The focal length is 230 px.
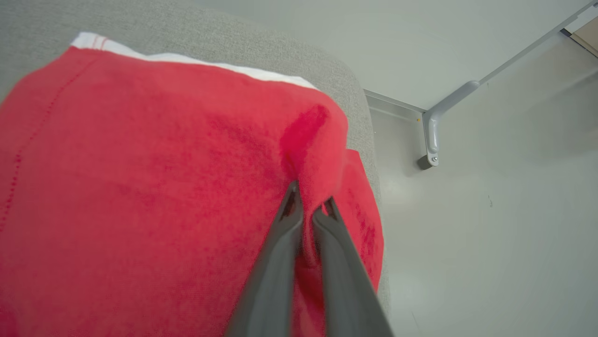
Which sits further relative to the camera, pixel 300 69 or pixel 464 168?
pixel 464 168

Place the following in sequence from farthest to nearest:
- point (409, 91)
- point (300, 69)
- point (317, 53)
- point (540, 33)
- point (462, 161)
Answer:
point (462, 161)
point (409, 91)
point (540, 33)
point (317, 53)
point (300, 69)

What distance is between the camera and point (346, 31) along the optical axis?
0.552 metres

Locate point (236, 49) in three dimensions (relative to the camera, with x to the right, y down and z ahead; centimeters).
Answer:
(-6.3, -12.1, 23.5)

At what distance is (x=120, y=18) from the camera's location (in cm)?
19.6

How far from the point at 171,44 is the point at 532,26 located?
29.28 inches

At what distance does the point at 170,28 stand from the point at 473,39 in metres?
0.662

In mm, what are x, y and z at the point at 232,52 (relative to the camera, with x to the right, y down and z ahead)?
(-66, -117, 231)

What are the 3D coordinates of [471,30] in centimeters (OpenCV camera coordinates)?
(40.6, -32.2, 52.3)

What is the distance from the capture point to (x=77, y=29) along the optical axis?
0.579 ft

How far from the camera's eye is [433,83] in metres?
0.683

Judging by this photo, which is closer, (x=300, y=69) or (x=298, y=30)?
(x=300, y=69)

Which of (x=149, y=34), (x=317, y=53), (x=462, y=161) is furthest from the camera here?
(x=462, y=161)

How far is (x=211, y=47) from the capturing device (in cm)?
22.2

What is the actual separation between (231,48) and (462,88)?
72.1 cm

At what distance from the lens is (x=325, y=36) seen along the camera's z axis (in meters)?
0.568

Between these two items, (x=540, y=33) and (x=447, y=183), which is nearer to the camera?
(x=540, y=33)

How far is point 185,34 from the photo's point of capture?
0.216m

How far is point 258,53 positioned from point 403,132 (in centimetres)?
70.1

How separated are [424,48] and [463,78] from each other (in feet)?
0.591

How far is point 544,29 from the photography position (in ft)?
1.608

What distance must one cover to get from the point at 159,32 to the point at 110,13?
0.145 feet

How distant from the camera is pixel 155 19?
210 mm
